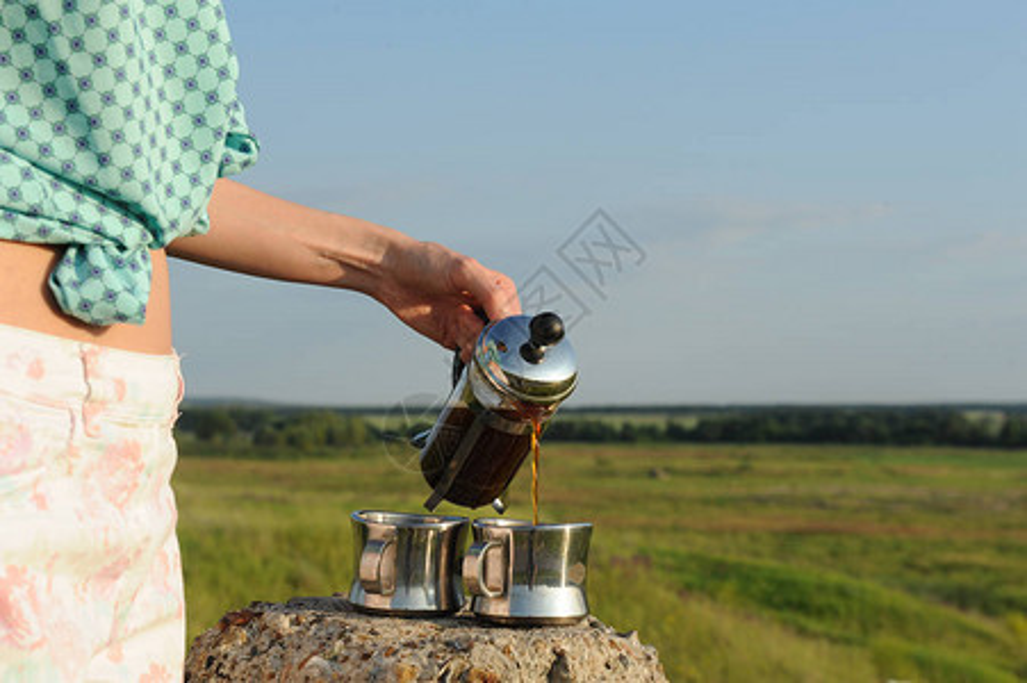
(1) What's the range from the camera to the stainless steel cup at [527, 572] (feet)?
Solution: about 4.1 feet
(2) Between the spot at [76, 53] and the french press coffee maker at [497, 408], how much farther out is the latter (feet)?
Solution: about 1.2 feet
(3) What's the z-distance of the metal lid of french press from the camera (feet)?
Solution: about 4.1 feet
(4) How far is the spot at [142, 180] from me, looking through this camera (feet)?
Solution: about 3.1 feet
(5) In this picture, how far from the camera is the spot at [433, 565] (feet)?
Solution: about 4.2 feet
